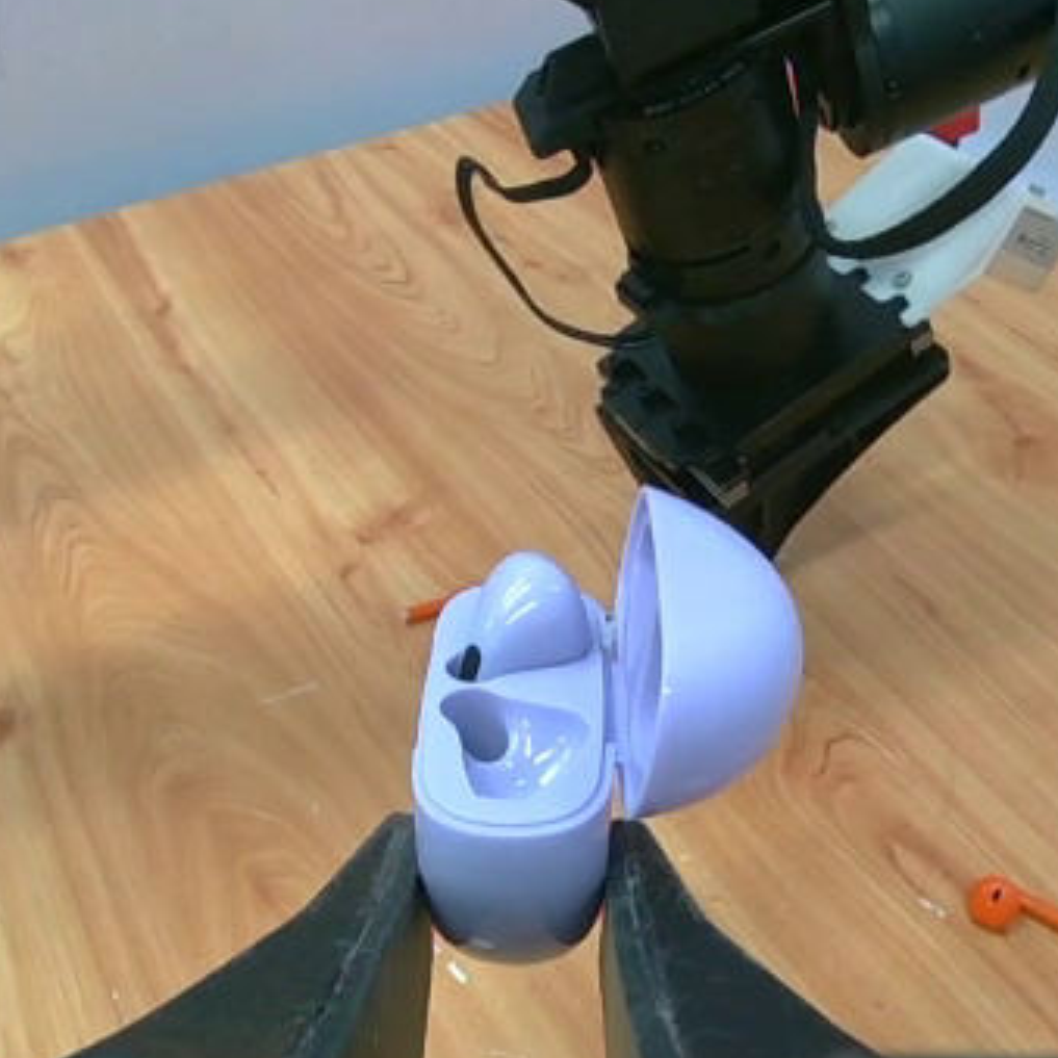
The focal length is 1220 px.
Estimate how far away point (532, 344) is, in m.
0.593
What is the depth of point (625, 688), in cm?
13.1
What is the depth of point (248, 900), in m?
0.392
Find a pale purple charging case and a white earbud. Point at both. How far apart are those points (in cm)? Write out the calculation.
Pale purple charging case: at (653, 700), depth ≈ 12.4 cm
White earbud: at (535, 622), depth ≈ 13.5 cm
Gap in the image plane ≈ 1.5 cm
Depth gap = 13.5 − 12.4 = 1.1 cm
Distance = √(gap in the image plane² + depth gap²) = √(1.5² + 1.1²) = 1.9 cm
